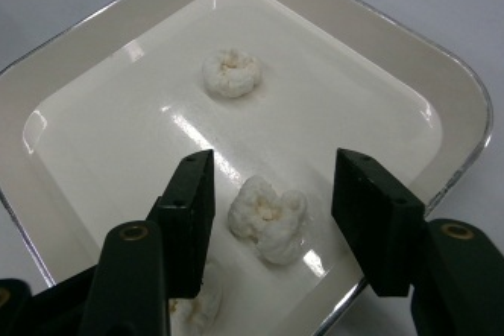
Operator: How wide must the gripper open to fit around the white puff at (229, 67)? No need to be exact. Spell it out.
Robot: two centimetres
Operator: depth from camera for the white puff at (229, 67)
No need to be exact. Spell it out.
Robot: thirteen centimetres
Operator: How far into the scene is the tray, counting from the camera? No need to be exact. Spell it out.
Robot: fourteen centimetres
